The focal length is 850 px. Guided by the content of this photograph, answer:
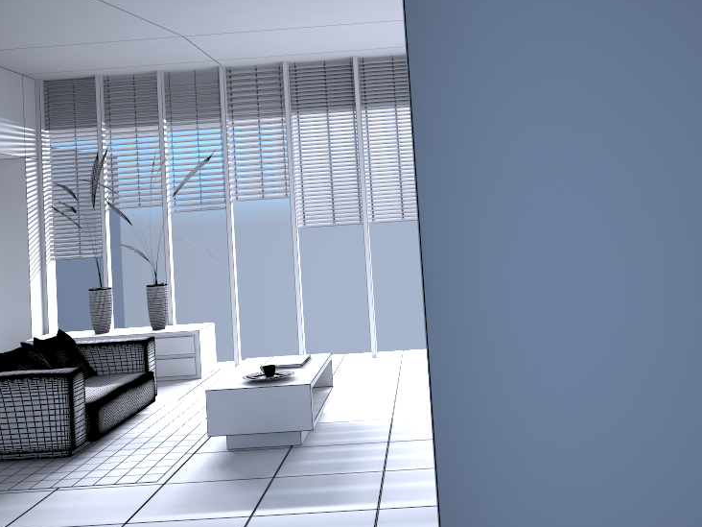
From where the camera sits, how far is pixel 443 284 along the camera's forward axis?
7.68 ft

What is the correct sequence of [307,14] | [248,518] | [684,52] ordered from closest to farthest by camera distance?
[684,52], [248,518], [307,14]

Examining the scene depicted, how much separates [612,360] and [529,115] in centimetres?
70

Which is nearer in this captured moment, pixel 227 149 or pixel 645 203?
pixel 645 203

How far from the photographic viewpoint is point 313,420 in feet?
17.5

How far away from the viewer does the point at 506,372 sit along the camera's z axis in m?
2.34

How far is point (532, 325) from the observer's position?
91.6 inches

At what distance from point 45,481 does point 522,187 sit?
3833 mm

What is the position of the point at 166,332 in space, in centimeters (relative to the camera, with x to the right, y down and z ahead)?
(-173, 63, 819)

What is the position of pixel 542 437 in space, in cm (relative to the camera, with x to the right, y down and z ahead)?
(52, 47, 234)

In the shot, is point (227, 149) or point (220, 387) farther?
point (227, 149)

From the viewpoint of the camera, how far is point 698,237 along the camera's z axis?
228 centimetres

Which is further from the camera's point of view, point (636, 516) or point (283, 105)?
point (283, 105)

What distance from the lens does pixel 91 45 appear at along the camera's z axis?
7.37 metres

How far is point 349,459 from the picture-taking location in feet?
16.5

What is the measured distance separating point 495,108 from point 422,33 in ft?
0.97

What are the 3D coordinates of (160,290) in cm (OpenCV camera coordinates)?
(-184, 25, 838)

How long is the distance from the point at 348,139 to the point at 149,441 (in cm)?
393

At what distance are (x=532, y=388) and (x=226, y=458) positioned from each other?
3.30 meters

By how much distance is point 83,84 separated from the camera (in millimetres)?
8829

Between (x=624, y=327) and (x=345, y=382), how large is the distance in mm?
5237

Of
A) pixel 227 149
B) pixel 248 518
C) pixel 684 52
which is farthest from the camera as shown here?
pixel 227 149

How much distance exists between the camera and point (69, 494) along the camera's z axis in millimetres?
4804
